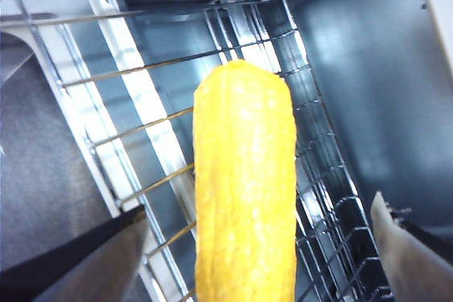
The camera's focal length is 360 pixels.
From the fingertips, the distance to the corn at pixel x=244, y=202 comes to 0.021 m.
